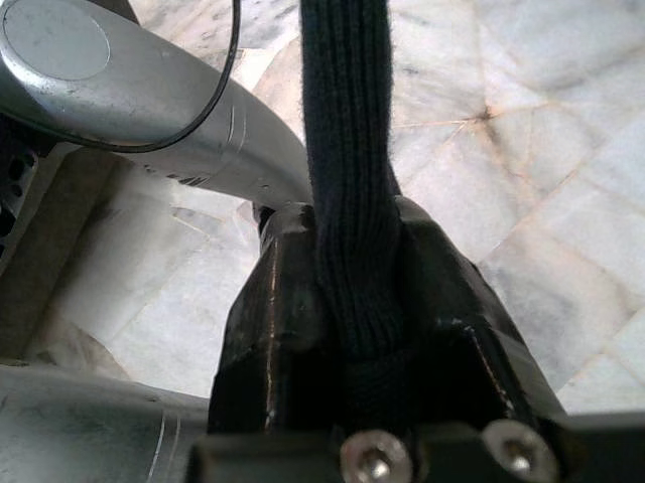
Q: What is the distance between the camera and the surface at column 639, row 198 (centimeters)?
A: Depth: 77.9 cm.
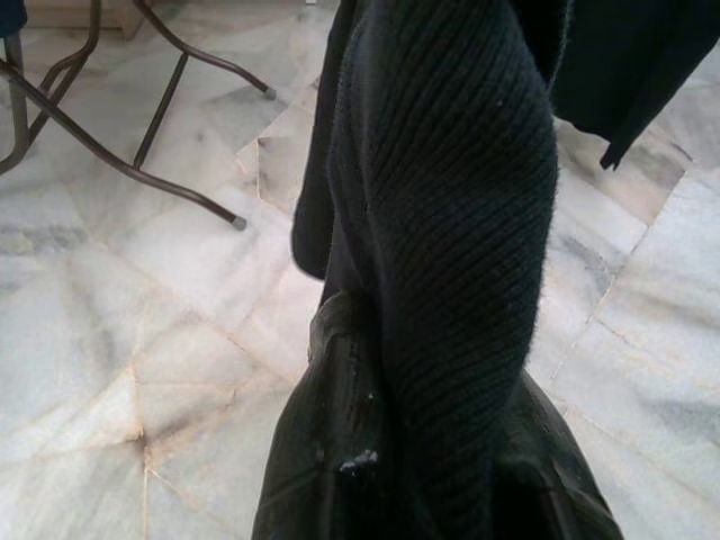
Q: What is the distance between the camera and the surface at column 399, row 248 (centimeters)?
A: Depth: 6.0 cm.
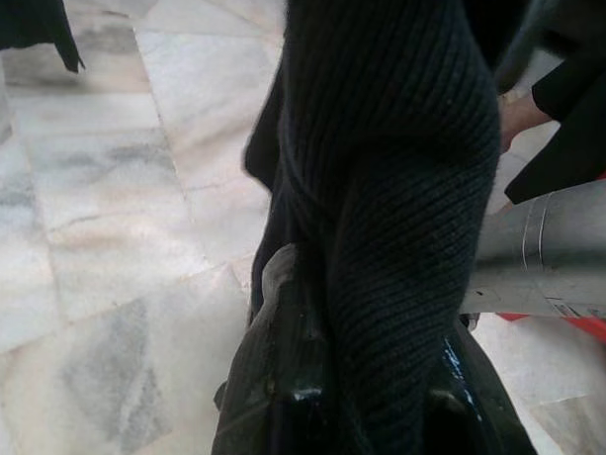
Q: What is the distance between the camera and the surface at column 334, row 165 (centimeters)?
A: Depth: 6.1 cm.
